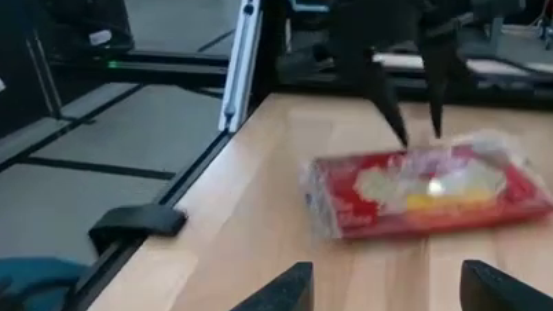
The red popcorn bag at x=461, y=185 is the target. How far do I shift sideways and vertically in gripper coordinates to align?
Right: 3 in, down: 2 in.
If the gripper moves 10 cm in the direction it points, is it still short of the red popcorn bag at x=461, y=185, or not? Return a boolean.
True
